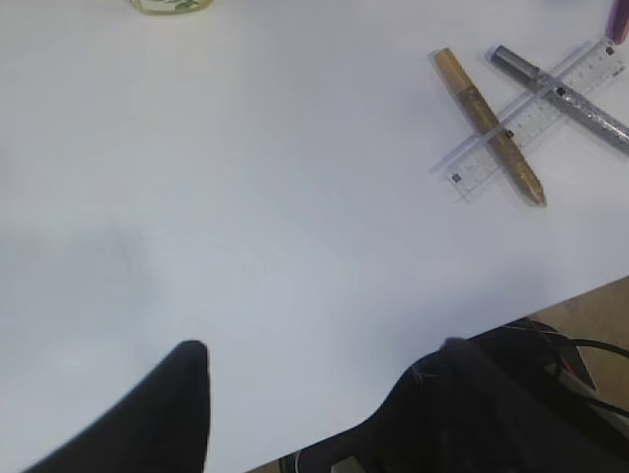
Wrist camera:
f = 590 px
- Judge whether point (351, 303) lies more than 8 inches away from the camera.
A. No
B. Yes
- B.
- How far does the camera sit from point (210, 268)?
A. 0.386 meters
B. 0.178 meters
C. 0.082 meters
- A.
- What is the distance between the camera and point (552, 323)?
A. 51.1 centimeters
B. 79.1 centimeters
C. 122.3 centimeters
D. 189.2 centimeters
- C.
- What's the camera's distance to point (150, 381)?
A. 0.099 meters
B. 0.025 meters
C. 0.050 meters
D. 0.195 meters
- A.
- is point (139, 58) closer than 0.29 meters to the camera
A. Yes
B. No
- B.
